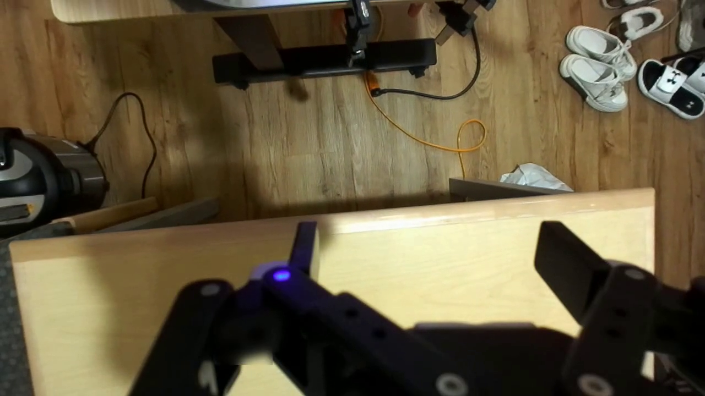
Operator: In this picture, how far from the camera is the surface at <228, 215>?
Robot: 4.4 feet.
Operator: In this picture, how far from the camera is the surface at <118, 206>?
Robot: 3.5 feet.
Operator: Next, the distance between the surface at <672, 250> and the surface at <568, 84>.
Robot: 2.3 feet.
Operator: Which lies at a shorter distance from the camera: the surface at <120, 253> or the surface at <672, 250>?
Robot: The surface at <120, 253>.
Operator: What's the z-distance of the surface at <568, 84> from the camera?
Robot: 4.4 feet.
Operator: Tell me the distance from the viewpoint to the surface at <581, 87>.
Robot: 4.3 feet.
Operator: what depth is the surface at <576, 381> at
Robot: 0.2 feet.
